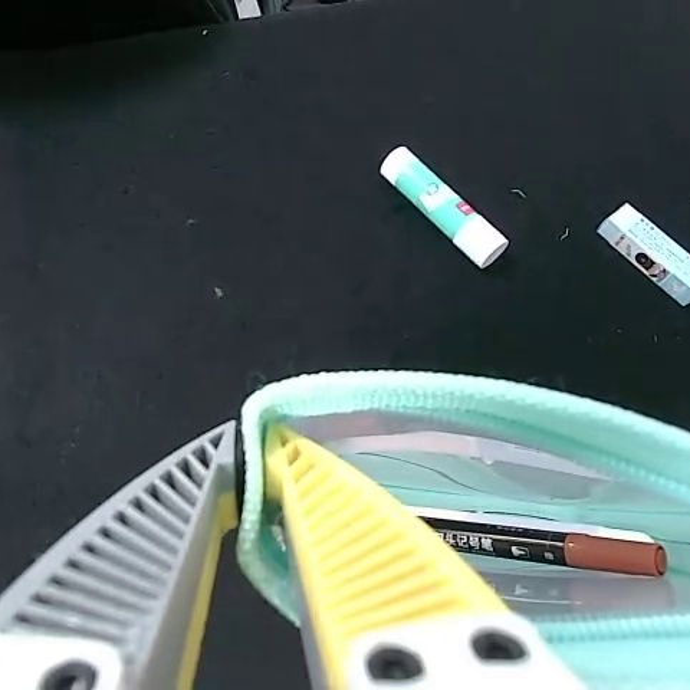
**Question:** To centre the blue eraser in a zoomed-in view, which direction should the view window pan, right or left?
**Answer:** Right.

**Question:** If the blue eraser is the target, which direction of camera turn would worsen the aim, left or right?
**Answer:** Left.

